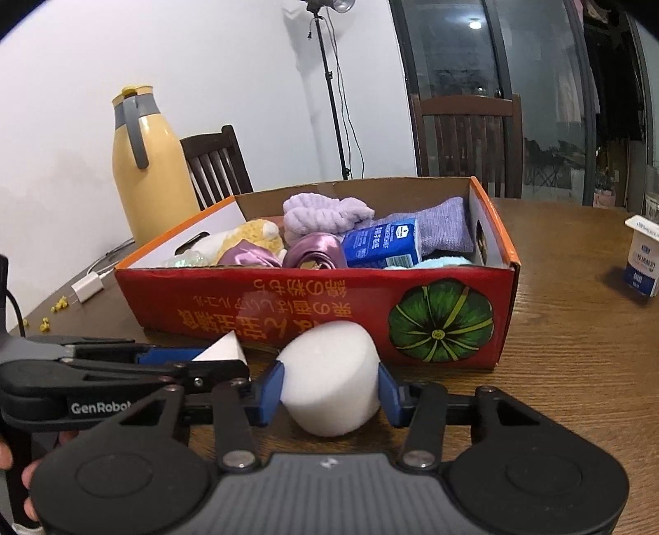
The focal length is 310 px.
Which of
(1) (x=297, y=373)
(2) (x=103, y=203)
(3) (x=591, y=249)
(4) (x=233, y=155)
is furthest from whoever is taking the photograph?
(4) (x=233, y=155)

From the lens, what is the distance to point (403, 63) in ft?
4.413

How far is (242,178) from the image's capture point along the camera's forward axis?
1.077 m

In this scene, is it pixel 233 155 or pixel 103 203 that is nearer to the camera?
pixel 103 203

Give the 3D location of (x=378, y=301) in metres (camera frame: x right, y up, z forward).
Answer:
(0.025, -0.002, 0.162)

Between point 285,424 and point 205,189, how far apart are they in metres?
0.972

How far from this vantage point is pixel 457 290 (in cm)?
14.3

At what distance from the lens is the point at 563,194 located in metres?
1.498

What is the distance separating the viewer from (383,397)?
12.3cm

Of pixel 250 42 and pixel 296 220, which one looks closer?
pixel 296 220

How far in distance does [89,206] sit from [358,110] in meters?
1.529

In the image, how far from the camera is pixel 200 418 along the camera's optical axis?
8.5 cm

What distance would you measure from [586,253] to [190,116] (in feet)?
3.720

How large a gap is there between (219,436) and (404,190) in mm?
348

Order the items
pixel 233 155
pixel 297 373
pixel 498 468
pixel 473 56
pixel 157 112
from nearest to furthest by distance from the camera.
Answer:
pixel 498 468
pixel 297 373
pixel 157 112
pixel 233 155
pixel 473 56

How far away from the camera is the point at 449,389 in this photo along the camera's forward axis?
0.163m

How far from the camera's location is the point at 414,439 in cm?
6.4

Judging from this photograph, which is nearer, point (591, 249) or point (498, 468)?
point (498, 468)

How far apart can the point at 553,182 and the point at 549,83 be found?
0.667 meters

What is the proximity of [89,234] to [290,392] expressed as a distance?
0.775 metres

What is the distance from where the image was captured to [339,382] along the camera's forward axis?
124 millimetres

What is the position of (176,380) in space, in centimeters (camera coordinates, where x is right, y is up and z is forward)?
(-7.3, -3.9, 12.7)

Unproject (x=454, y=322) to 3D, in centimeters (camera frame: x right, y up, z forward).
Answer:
(6.6, -1.3, 15.4)
